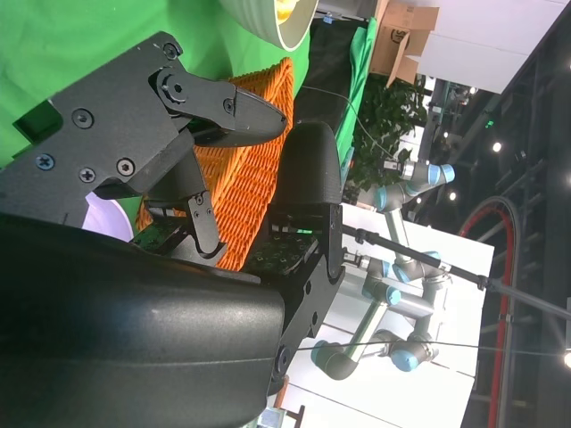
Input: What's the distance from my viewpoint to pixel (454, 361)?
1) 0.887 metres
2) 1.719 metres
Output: 2
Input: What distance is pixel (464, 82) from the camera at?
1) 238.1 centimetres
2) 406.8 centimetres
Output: 1
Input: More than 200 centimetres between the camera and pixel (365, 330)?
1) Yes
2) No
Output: 2
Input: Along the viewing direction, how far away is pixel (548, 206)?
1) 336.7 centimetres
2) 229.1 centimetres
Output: 1
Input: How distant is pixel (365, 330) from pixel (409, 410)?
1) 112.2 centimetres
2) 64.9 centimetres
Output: 2
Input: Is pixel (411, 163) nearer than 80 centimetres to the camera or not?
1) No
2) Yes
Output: 1
